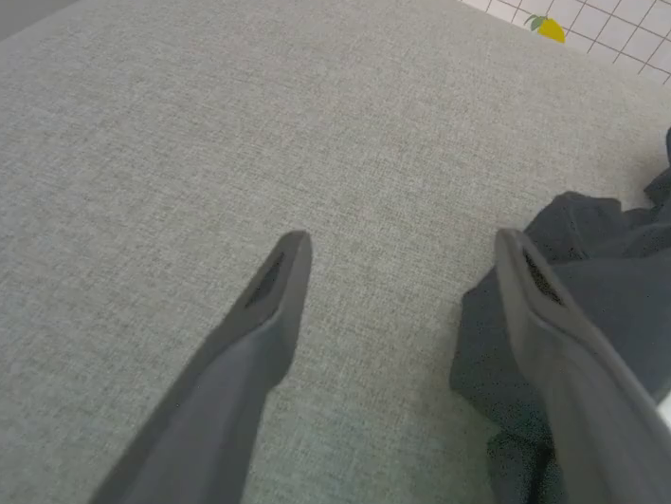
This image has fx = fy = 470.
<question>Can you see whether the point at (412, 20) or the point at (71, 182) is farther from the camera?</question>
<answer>The point at (412, 20).</answer>
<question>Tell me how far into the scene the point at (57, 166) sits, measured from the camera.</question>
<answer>About 19.4 cm.</answer>
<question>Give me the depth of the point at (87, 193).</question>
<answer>About 18.9 cm.</answer>
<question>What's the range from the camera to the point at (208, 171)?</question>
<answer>About 20.3 cm.</answer>
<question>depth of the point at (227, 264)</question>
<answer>About 17.8 cm.</answer>
